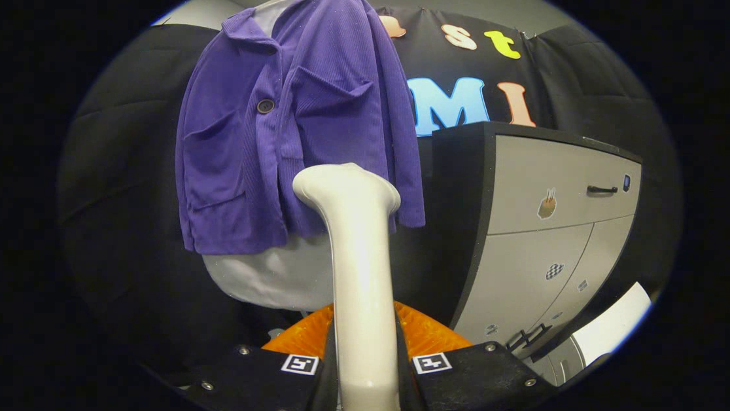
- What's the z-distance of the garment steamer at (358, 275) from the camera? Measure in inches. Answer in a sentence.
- The distance from the camera to the garment steamer at (358, 275) is 4.3 inches.
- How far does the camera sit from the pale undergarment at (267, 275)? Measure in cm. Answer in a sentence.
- The pale undergarment at (267, 275) appears at a camera distance of 27.7 centimeters.
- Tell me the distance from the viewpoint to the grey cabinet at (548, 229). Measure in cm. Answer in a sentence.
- Relative to the camera, the grey cabinet at (548, 229) sits at a depth of 24.4 centimeters.
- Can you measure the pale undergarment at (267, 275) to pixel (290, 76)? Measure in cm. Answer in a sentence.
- Pixel (290, 76) lies at a distance from the pale undergarment at (267, 275) of about 31.2 centimeters.
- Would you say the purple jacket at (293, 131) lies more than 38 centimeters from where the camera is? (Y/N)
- N
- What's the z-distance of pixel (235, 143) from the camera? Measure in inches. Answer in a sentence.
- Measured from the camera, pixel (235, 143) is 9.4 inches away.
